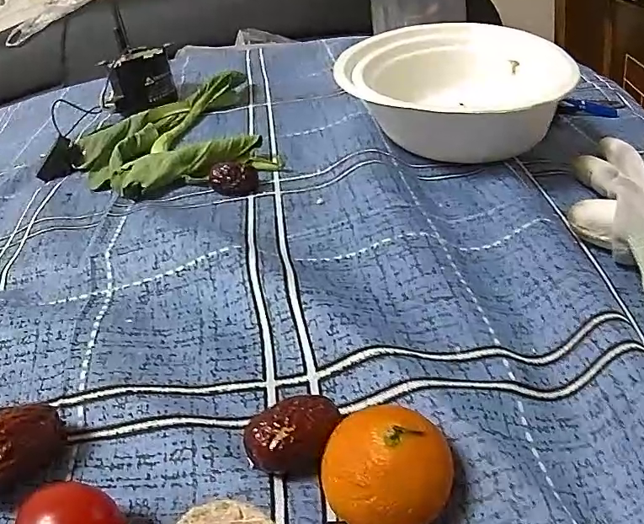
Q1. distance camera the spot at pixel (517, 362)
I need it in inches. Tell me briefly.
A1. Approximately 6.7 in.

Q2. distance camera the spot at pixel (449, 120)
I need it in inches. Tell me briefly.
A2. Approximately 10.2 in.

Q3. distance camera the spot at pixel (107, 427)
I need it in inches. Tell me briefly.
A3. Approximately 6.3 in.

Q4. distance camera the spot at pixel (542, 232)
I need it in inches. Tell me briefly.
A4. Approximately 8.6 in.

Q5. distance camera the spot at pixel (47, 130)
I need it in inches. Tell me briefly.
A5. Approximately 18.5 in.

Q6. distance camera the spot at pixel (530, 367)
I need it in inches. Tell me briefly.
A6. Approximately 6.7 in.

Q7. Depth estimate for the spot at pixel (289, 373), please. I need it in inches. Answer in a sentence.
A7. The camera is 6.9 in from the spot at pixel (289, 373).

